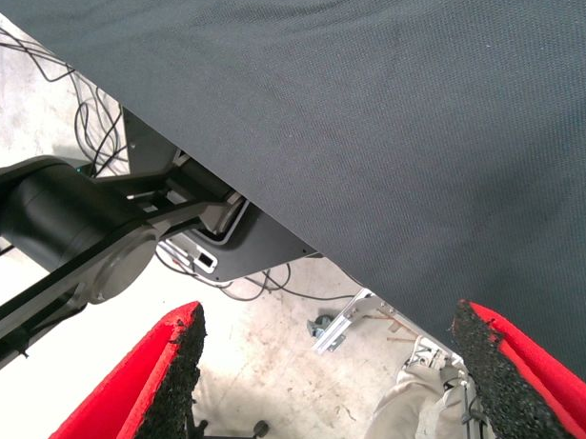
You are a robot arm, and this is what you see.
how far between the spot at pixel [554, 425] and the spot at pixel [281, 46]
Answer in mm. No need to be exact. Say it as you would aloud.
One hundred forty-six millimetres
How much is the distance from the spot at pixel [108, 247] to the spot at pixel [202, 9]? Answer in mm. No need to be exact. Say it as you would aloud.
Three hundred fifty-six millimetres
Give me the depth of the spot at pixel [516, 375]. Answer in mm. No need to be exact. Say it as you would aloud.
Sixty-nine millimetres
Measure the spot at pixel [516, 375] to the spot at pixel [328, 136], straight line. Answer in mm. No need to be exact. Say it as you would aloud.
One hundred thirteen millimetres
I'd like the distance from the camera to the spot at pixel [108, 247]. Answer in mm. No need to be exact. Say it as you would aloud.
Four hundred thirty-six millimetres
What's the camera-distance offset of the spot at pixel [192, 261] beyond the spot at pixel [281, 46]? Answer in mm. No need to be exact. Say it as you would aloud.
Eight hundred sixty-nine millimetres
How much extra depth does the spot at pixel [328, 136] have over the spot at pixel [554, 425]? Answer in mm. No need to be exact. Say it as you would aloud.
Ninety-seven millimetres
